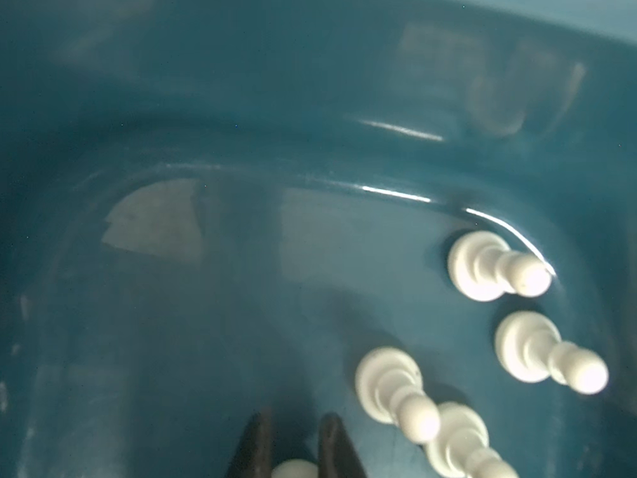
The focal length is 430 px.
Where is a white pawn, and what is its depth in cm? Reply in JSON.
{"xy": [388, 381], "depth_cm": 9.7}
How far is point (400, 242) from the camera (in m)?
0.106
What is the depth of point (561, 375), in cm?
9.3
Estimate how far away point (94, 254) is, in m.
0.097
